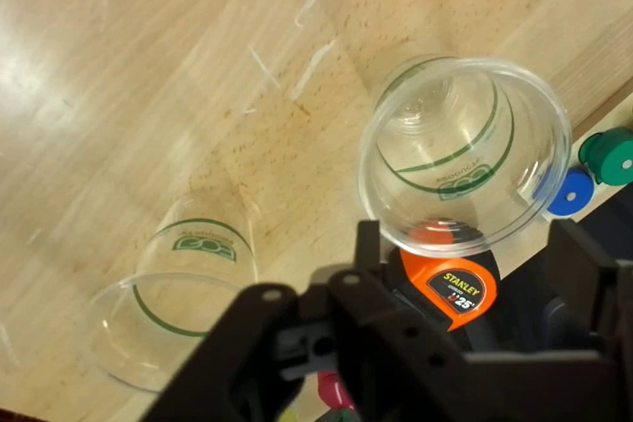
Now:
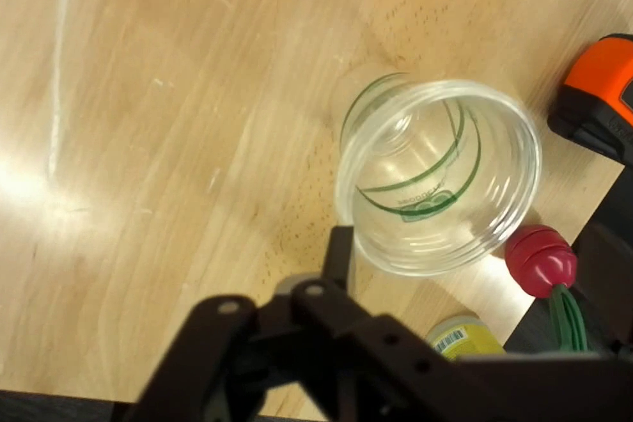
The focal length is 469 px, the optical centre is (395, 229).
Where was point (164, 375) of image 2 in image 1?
on the gripper
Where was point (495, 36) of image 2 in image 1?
[343, 186]
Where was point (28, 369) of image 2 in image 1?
out of view
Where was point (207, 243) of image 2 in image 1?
[23, 283]
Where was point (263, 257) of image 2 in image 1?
[79, 306]
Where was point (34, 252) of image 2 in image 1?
out of view
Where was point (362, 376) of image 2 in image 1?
on the gripper
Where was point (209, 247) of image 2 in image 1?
[25, 285]
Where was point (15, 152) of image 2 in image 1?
out of view
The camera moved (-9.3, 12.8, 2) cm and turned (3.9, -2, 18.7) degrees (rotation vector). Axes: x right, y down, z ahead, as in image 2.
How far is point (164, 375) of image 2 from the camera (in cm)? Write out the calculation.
Match in image 1: it moves with the camera, so can't triangulate
Depth: about 8.7 cm
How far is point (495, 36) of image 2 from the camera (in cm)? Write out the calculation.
Match in image 1: (343, 186)
Lens distortion: small
Corrected for the turn = (343, 186) rotated by (-3.9, 2, -18.7) degrees = (354, 234)
Shift in y = 234 - 36 = 198 px
Pixels from centre = 234 - 229 = 5 px
Depth = (focal length * move down - pixels from centre * move ahead) / shift = (469 * 12.8 - 5 * 2) / 198 = (6003.2 - 10) / 198 = 5993.2 / 198 = 30.3 cm
